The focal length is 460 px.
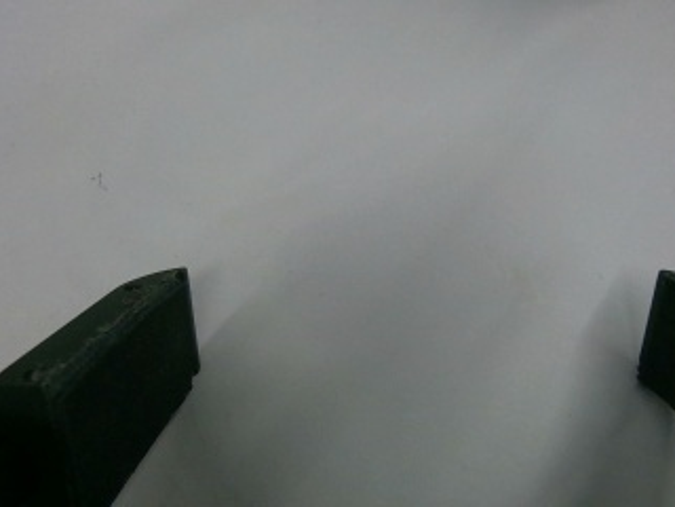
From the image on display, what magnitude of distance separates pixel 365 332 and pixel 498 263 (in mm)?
37

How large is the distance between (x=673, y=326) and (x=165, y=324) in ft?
0.286

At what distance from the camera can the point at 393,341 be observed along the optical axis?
10.3 cm

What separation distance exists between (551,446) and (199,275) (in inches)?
3.49

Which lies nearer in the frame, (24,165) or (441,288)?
(441,288)

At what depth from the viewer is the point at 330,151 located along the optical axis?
0.128 m

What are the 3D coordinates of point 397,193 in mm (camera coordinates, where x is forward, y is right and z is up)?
(121, 16, 16)

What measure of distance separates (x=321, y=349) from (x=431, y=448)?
0.103 feet

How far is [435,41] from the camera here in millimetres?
145

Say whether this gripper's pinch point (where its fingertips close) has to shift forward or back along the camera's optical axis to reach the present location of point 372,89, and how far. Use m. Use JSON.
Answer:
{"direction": "forward", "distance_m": 0.025}

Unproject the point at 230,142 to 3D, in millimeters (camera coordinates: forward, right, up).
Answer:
(133, -30, 31)

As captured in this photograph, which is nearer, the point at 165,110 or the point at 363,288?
the point at 363,288

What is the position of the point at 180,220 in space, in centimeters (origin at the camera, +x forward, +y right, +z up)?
(12.2, -4.0, 0.8)

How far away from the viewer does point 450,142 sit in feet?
0.416

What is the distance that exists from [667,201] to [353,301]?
0.087m

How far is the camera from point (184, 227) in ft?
0.398

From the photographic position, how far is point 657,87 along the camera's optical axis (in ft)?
0.427

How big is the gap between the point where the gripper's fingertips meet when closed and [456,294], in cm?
1.0

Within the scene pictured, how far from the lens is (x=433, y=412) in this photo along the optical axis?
96 millimetres

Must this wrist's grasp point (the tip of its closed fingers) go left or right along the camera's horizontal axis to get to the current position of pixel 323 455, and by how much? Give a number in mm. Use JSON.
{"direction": "left", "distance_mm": 22}

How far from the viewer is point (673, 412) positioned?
9.0 cm

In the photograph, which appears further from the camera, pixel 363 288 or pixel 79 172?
pixel 79 172

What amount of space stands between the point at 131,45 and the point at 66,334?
12.1 centimetres

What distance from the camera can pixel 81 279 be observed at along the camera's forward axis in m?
0.117

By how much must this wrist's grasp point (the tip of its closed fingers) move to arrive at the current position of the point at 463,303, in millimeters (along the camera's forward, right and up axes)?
(-6, 10, -4)
